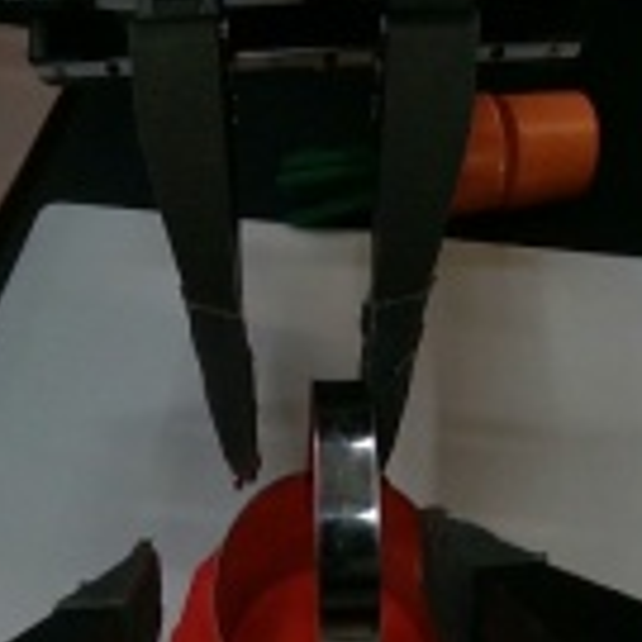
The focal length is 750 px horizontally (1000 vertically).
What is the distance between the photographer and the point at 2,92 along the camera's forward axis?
417mm

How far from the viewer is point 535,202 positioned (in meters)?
0.358

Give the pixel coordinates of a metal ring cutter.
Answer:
(349, 592)

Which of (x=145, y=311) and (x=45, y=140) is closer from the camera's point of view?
(x=145, y=311)

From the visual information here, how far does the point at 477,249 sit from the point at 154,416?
0.157m

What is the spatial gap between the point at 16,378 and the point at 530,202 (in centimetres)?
23.3

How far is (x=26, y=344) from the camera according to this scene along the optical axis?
297mm

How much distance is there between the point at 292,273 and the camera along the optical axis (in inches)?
12.98

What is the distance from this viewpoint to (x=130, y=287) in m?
0.320

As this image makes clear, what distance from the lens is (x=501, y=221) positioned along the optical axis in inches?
14.16

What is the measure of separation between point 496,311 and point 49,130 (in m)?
0.242

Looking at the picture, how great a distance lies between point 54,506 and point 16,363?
0.203 feet

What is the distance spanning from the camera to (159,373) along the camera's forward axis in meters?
0.290

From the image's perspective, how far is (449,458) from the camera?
26.9cm

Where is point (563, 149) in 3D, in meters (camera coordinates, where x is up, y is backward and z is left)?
(0.056, -0.348, -0.108)

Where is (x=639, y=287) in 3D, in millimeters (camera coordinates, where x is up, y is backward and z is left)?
(10, -331, -136)

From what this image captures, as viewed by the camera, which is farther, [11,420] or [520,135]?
[520,135]
